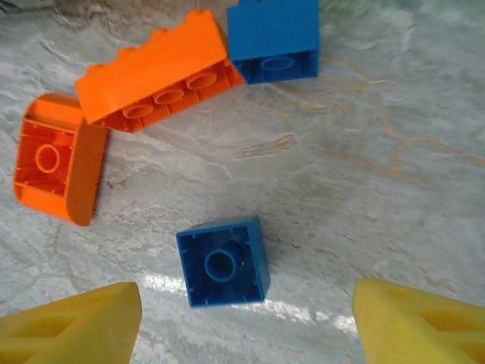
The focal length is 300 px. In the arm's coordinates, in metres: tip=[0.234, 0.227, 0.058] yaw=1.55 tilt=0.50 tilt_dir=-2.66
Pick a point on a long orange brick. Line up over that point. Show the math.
Long orange brick: at (155, 72)
Going straight down, the gripper lands at: (262, 270)
Error right in the picture ≈ -0.037 m
Error up in the picture ≈ 0.077 m
Picture right, in the arm's axes = (cos(yaw), sin(yaw)) = (cos(1.55), sin(1.55)) = (0.021, 1.000)
Picture up, in the arm's axes = (-sin(yaw), cos(yaw)) = (-1.000, 0.021)
Move = error right · picture right + error up · picture up = -0.037 · (0.021, 1.000) + 0.077 · (-1.000, 0.021) = (-0.078, -0.035) m
New position = tip + move = (0.234, 0.227) + (-0.078, -0.035) = (0.156, 0.192) m
Length of the move = √((-0.078)² + (-0.035)²) = 0.085 m
Lined up already (within 0.02 m)? 0.085 ≥ 0.02, so no
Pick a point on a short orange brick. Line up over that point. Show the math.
Short orange brick: at (54, 159)
Going straight down, the gripper lands at: (262, 270)
Error right in the picture ≈ -0.097 m
Error up in the picture ≈ 0.048 m
Picture right, in the arm's axes = (cos(yaw), sin(yaw)) = (cos(1.55), sin(1.55)) = (0.021, 1.000)
Picture up, in the arm's axes = (-sin(yaw), cos(yaw)) = (-1.000, 0.021)
Move = error right · picture right + error up · picture up = -0.097 · (0.021, 1.000) + 0.048 · (-1.000, 0.021) = (-0.050, -0.096) m
New position = tip + move = (0.234, 0.227) + (-0.050, -0.096) = (0.184, 0.131) m
Length of the move = √((-0.050)² + (-0.096)²) = 0.108 m
Lined up already (within 0.02 m)? 0.108 ≥ 0.02, so no
